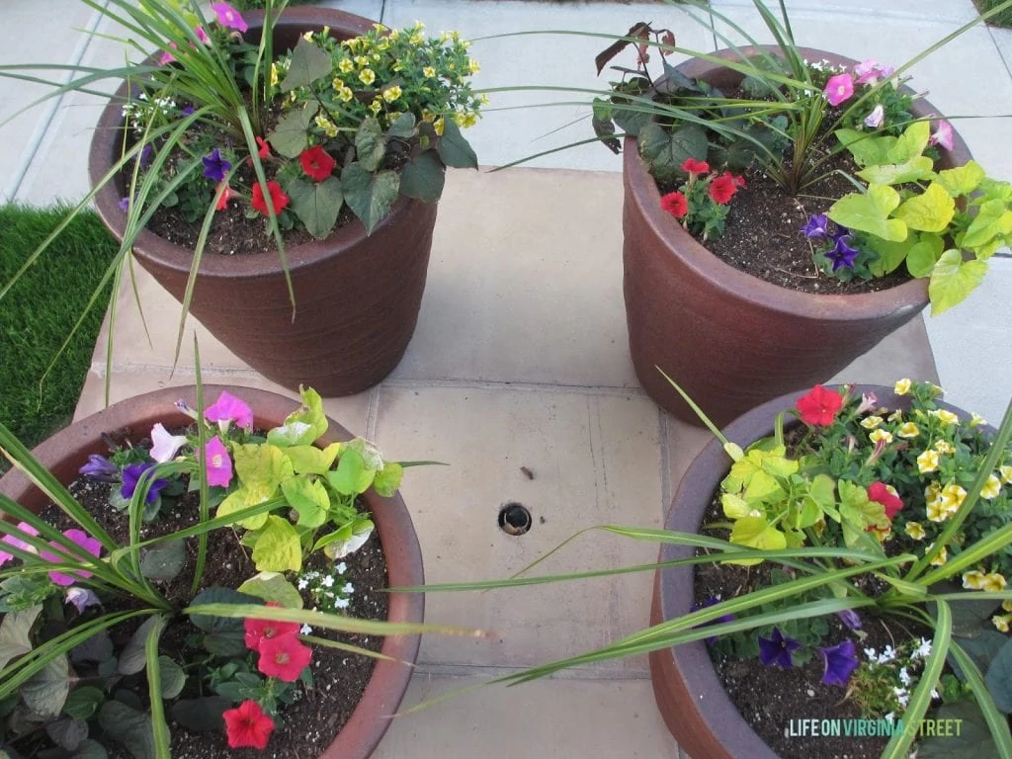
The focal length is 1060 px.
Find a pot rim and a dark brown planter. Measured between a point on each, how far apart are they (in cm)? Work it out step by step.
Pot rim: pixel (756, 285), depth ≈ 137.0 cm
Dark brown planter: pixel (325, 273), depth ≈ 139.9 cm
Gap across the image ≈ 56.1 cm
Depth gap = 139.9 - 137.0 = 2.9 cm
Total distance = √(gap across the image² + depth gap²) = √(56.1² + 2.9²) = 56.2 cm
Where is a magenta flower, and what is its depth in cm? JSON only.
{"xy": [84, 545], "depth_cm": 117.4}
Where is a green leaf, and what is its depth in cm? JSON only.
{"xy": [871, 212], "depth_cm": 134.0}
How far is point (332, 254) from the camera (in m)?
1.379
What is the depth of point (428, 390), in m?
1.790
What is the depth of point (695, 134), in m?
1.436
